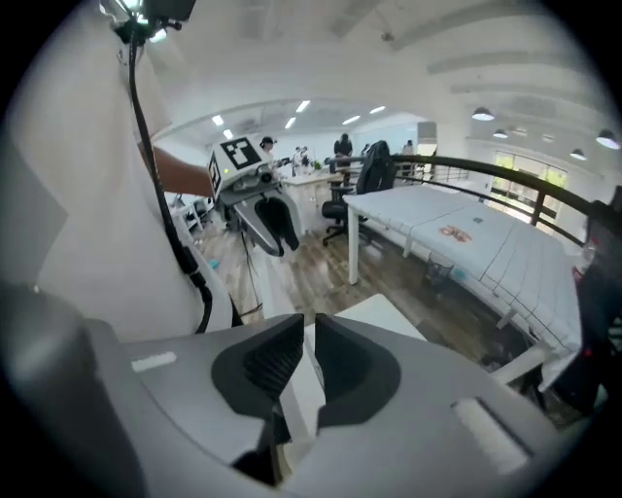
Operator: What's the depth to pixel column 399, row 271? [m] Round it. Return JSON.
Robot: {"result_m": 1.3}
Operator: Distance between pixel column 309, row 177 and pixel column 337, row 239 please
[m] Round it. Return JSON.
Robot: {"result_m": 1.2}
Operator: Compute the depth of pixel column 395, row 190 in camera coordinates. [m] Round it. Return JSON.
Robot: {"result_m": 1.0}
Operator: Could you figure out which of pixel column 337, row 239 and pixel column 235, row 217 is farther away? Return JSON.
Robot: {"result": "pixel column 337, row 239"}
Operator: When you look at this picture and think about how far things are from the camera, which would you say is nearer, pixel column 309, row 177 or pixel column 312, row 131? Return JSON.
Robot: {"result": "pixel column 309, row 177"}
Operator: Distance between pixel column 395, row 190 and pixel column 312, row 131 please
[m] Round it. Return JSON.
Robot: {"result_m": 4.9}
Operator: How far into the scene is pixel column 191, row 134, counting from the camera? [m] Round it. Return JSON.
Robot: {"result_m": 3.5}
Operator: Could you tell me how far apart pixel column 235, row 217 and pixel column 191, row 134 really are? [m] Round it. Return JSON.
Robot: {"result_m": 6.3}
